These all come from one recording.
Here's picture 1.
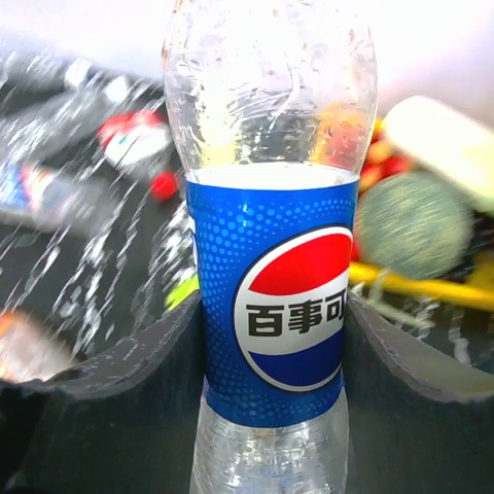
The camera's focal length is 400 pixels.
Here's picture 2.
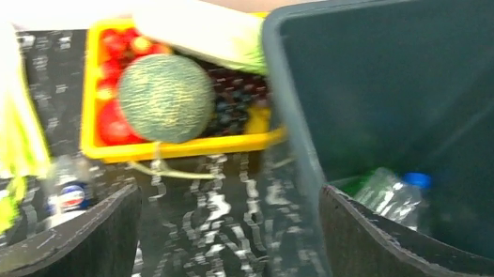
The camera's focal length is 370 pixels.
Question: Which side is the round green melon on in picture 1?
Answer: right

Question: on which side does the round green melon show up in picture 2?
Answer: left

